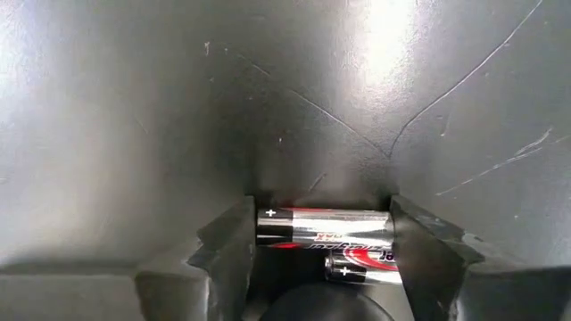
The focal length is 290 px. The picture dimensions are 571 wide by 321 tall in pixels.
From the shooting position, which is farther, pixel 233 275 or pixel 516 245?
pixel 516 245

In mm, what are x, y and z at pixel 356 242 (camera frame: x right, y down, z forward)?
(25, 30, 106)

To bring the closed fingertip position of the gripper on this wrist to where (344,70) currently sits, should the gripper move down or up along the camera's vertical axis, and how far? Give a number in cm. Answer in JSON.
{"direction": "up", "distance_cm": 5.1}

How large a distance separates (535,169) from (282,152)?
10.0cm

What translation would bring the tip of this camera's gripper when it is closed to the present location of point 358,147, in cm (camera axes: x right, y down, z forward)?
(1.6, -2.4, 0.1)

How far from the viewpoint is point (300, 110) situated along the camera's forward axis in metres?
0.106

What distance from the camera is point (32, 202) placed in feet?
0.378

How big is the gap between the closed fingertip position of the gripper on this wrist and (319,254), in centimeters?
2.3

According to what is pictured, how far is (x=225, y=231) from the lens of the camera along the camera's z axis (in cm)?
7.6

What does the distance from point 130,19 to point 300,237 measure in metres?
0.097

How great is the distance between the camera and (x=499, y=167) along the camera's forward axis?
0.112 meters

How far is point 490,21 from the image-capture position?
0.323 ft

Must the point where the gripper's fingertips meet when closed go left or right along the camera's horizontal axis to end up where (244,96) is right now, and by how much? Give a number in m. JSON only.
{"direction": "left", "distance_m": 0.027}

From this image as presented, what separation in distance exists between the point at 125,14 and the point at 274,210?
87mm

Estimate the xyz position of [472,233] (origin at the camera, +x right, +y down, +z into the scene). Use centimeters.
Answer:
(7.6, 2.9, 11.9)

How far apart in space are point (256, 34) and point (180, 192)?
0.218 feet

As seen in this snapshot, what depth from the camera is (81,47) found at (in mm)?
101

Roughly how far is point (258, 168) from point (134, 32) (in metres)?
0.065

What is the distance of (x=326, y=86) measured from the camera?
0.104 meters

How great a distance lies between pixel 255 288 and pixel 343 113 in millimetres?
83

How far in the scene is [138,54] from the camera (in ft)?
0.332

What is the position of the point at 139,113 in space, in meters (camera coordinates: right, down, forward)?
(-0.056, -0.018, 0.106)

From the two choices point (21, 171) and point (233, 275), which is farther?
point (21, 171)

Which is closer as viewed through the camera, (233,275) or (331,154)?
(233,275)

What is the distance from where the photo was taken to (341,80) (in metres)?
0.104
